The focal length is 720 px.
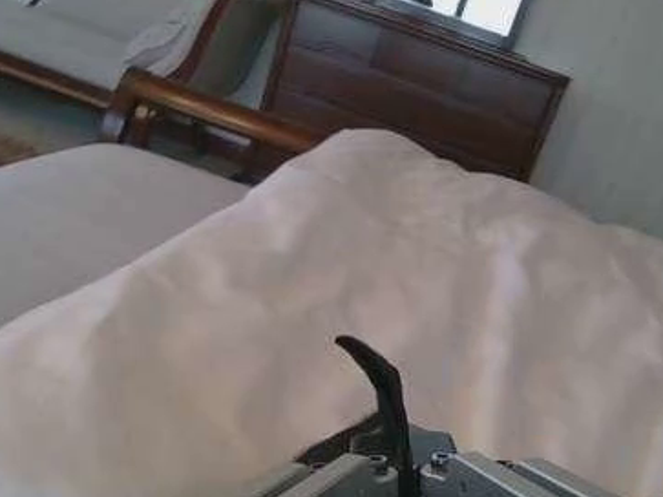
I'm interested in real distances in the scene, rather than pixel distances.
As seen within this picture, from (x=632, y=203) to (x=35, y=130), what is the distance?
2679mm

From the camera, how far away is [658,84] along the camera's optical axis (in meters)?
3.229

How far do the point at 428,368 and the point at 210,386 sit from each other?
18.7 centimetres

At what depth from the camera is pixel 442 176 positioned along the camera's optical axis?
126.6 cm

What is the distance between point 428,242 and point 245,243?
33.0 centimetres

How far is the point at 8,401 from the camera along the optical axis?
0.944 feet

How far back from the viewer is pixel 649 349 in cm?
69.3

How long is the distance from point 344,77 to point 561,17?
106.7 cm

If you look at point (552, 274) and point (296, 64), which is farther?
point (296, 64)

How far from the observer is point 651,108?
3259 mm

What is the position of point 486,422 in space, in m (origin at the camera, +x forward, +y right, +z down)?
(0.463, 0.102, 0.114)

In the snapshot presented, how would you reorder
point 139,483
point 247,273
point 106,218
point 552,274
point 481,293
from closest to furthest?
point 139,483, point 247,273, point 481,293, point 552,274, point 106,218

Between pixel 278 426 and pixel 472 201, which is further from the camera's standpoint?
pixel 472 201

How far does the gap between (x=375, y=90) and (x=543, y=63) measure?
2.880ft

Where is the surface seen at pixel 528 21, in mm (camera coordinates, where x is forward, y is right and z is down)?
(3258, 892, -1023)

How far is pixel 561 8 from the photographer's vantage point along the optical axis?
322.2cm

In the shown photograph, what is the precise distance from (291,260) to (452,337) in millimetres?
144

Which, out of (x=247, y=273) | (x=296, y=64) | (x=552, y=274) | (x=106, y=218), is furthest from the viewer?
(x=296, y=64)

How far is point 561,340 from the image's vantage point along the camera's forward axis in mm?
652

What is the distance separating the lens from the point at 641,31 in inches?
125.50

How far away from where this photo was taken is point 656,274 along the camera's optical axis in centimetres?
108.6

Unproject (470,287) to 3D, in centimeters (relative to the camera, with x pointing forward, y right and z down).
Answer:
(72.0, 14.0, 4.0)
